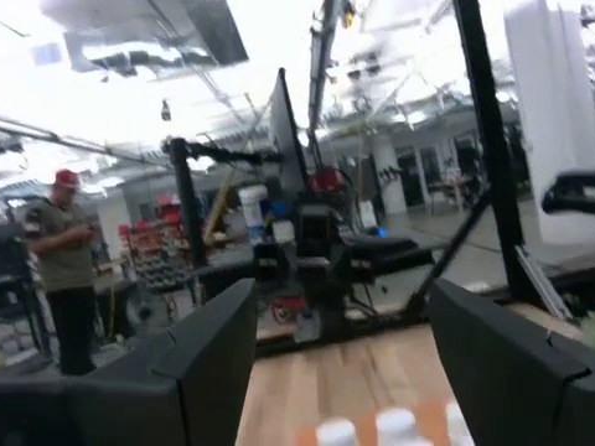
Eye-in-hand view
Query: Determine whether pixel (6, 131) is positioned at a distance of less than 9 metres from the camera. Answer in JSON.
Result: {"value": true}
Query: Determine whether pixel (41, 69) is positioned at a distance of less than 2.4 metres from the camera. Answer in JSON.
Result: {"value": false}
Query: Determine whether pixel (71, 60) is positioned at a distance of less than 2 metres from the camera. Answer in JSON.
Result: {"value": false}
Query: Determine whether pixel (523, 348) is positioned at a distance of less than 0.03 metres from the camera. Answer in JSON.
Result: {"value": false}
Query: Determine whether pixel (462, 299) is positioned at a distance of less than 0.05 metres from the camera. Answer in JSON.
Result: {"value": false}
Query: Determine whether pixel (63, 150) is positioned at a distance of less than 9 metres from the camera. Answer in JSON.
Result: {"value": true}
